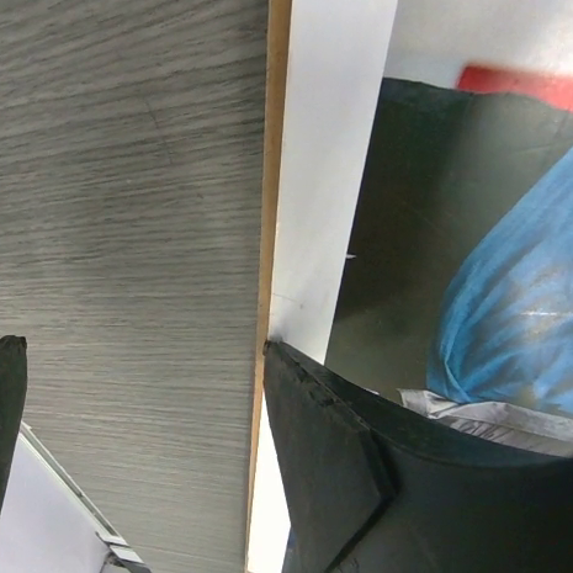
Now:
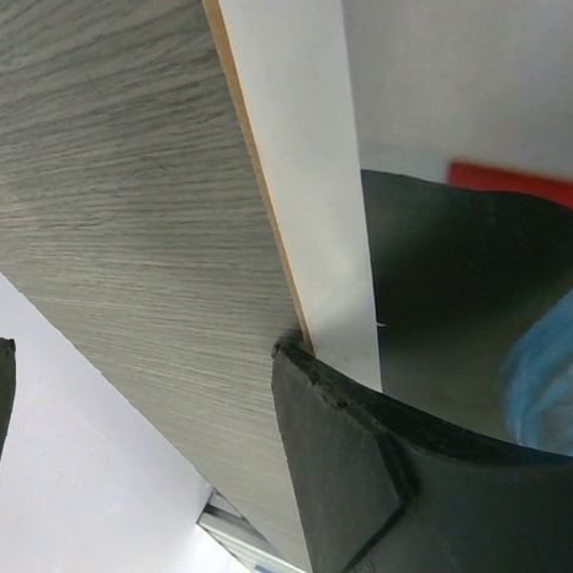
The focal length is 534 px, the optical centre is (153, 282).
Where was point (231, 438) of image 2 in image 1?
[173, 481]
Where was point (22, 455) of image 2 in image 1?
out of view
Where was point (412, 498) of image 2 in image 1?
on the gripper
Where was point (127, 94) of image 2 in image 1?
[188, 125]
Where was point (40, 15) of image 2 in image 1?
[119, 47]
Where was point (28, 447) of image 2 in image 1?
out of view
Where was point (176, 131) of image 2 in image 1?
[229, 161]
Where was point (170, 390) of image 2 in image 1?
[116, 436]
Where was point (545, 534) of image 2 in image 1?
on the gripper
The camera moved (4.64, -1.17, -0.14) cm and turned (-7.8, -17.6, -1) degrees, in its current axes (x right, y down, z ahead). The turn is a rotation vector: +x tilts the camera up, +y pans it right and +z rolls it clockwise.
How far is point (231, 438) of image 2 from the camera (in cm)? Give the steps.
Same point in image 1: (173, 481)
Lens distortion: small
Corrected for the turn = (173, 481) rotated by (7.8, 17.6, 1) degrees = (337, 412)
Parallax in x = 337 - 231 = 106 px
Pixels from centre = 337 - 153 = 184 px
Depth = (focal length * move right - pixels from centre * move ahead) / parallax = (534 * 4.64 - 184 * (-0.14)) / 106 = (2477.76 - (-25.76)) / 106 = 2503.52 / 106 = 23.6 cm
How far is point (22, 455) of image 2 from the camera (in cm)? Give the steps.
Same point in image 1: out of view, so can't triangulate
Depth by eye ≈ 34.3 cm
